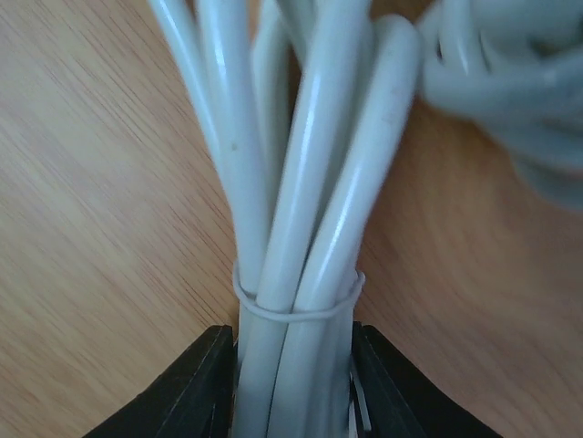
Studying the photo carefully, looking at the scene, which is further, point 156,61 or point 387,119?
point 156,61

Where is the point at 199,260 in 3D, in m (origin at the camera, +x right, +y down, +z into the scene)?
(-0.024, 0.012, 0.098)

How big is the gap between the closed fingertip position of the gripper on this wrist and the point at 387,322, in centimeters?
2.9

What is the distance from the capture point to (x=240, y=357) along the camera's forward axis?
80mm

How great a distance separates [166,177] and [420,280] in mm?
75

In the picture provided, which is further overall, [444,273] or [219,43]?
[444,273]

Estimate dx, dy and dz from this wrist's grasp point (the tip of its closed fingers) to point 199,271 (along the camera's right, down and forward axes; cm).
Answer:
(-2.5, -1.9, 0.3)

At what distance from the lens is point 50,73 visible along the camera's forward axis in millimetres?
88

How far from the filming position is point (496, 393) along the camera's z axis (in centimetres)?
10.9

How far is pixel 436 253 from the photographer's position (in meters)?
0.10

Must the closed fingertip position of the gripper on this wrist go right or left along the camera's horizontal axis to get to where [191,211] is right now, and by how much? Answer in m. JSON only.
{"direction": "left", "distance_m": 0.026}

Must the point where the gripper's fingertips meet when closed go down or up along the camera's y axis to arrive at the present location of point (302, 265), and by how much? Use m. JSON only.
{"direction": "up", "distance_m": 0.024}

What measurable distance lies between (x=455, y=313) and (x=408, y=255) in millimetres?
23

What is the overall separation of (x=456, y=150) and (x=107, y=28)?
0.09m

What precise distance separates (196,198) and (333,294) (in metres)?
0.04

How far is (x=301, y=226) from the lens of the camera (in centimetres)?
6.9

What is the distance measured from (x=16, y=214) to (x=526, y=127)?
0.13m

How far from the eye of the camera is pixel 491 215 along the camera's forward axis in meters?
0.10

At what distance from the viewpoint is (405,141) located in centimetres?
9.3

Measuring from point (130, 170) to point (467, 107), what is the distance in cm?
8.2

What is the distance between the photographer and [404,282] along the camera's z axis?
0.10 metres

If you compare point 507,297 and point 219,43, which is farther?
point 507,297

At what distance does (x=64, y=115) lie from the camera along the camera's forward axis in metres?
0.09

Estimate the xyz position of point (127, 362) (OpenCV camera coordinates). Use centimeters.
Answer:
(-4.7, 4.3, 10.4)

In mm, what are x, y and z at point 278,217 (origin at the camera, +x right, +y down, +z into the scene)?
(-2, 0, 70)
